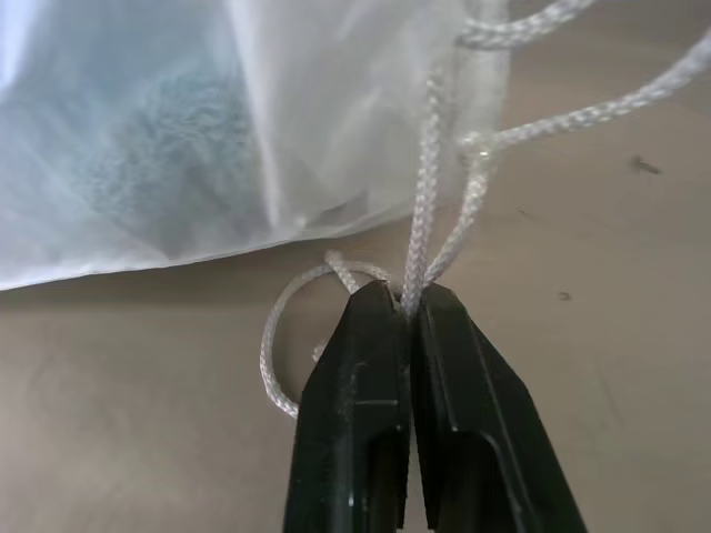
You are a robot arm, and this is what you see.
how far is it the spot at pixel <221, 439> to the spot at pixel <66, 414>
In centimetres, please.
3.8
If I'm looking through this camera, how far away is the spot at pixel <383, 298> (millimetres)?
80
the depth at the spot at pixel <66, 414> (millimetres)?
101
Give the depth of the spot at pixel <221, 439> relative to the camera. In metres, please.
0.097
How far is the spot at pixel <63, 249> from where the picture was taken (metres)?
0.101
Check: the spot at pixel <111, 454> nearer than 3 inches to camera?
no
